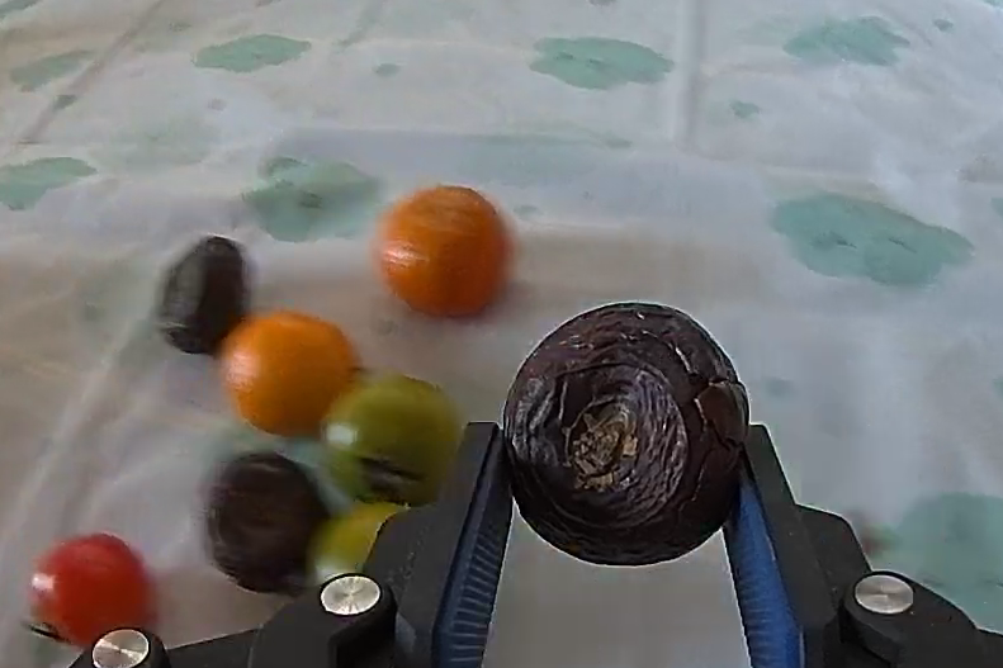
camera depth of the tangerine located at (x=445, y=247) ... 22.5 centimetres
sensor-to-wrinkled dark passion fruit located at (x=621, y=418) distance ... 10.6 centimetres
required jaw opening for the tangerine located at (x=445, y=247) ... 4.1 centimetres
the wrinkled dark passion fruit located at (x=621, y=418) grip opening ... 3.5 centimetres
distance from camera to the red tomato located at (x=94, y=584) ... 14.8 centimetres
